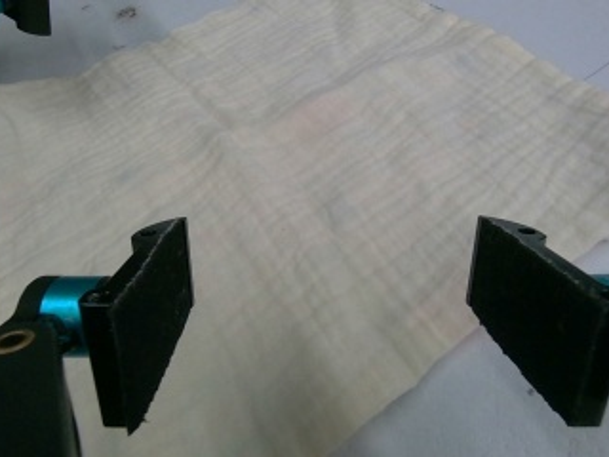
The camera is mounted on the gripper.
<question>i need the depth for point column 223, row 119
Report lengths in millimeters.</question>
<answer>235</answer>
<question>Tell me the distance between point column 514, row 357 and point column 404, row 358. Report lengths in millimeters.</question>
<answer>60</answer>
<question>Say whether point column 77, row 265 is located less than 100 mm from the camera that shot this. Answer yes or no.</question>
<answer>No.</answer>
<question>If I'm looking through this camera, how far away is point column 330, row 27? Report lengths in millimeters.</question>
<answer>277</answer>
